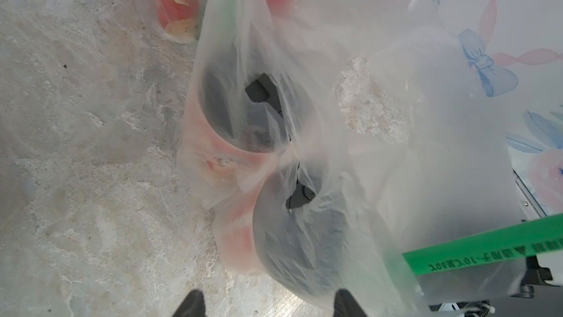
Query: my fingertips and the green straw at pixel 545,236, less than 0.2 m apart?
Result: yep
